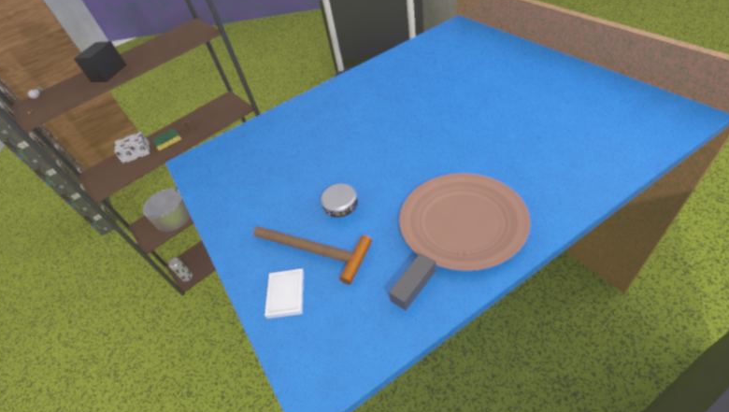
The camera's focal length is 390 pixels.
Prompt: depth of the hammer near <322, 250>
[cm] Tell me briefly.
Response: Roughly 83.6 cm.

Prompt: depth of the spot at pixel <428, 237>
[cm] Tell me briefly.
Response: Roughly 83.7 cm.

Prompt: depth of the tray near <285, 293>
[cm] Tell me briefly.
Response: Roughly 80.3 cm.

Prompt: depth of the can near <339, 200>
[cm] Tell me briefly.
Response: Roughly 91.1 cm.

Prompt: depth of the plate near <464, 221>
[cm] Tell me briefly.
Response: Roughly 85.3 cm.

